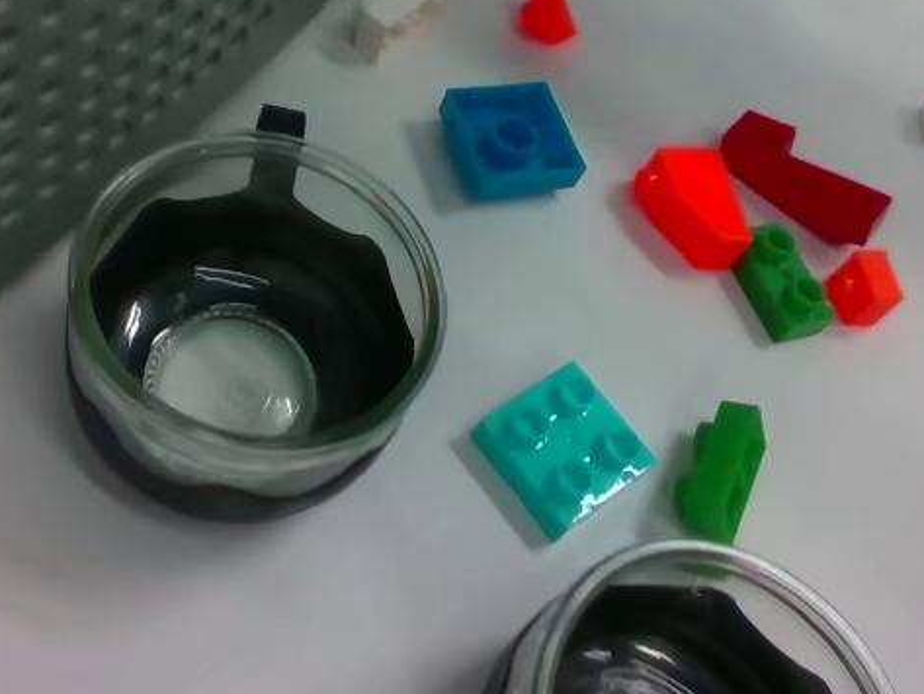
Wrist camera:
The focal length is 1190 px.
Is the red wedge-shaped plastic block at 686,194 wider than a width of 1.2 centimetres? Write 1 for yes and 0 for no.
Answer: 1
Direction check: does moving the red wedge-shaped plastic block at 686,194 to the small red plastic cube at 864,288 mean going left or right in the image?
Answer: right
